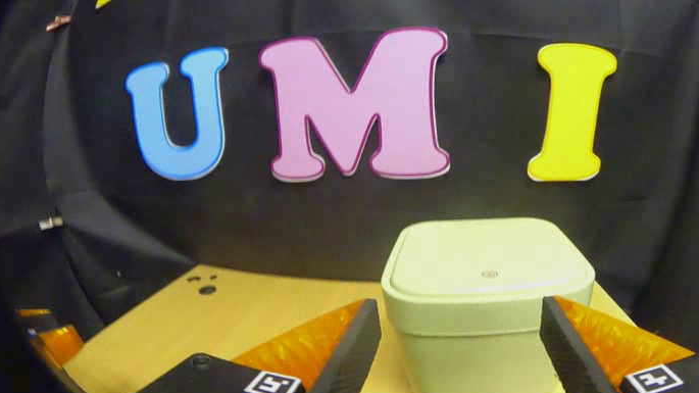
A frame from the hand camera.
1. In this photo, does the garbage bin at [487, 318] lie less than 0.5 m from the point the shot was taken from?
Yes.
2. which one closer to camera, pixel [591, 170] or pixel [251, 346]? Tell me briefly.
Pixel [591, 170] is closer to the camera.
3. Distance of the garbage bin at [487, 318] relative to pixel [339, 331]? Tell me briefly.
Close to 0.168 m.
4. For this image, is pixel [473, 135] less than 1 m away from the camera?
Yes.
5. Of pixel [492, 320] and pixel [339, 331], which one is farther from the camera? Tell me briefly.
I think pixel [492, 320].
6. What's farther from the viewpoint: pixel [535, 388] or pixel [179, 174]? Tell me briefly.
Pixel [179, 174] is more distant.
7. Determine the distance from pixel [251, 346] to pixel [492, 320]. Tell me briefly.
Close to 0.545 m.
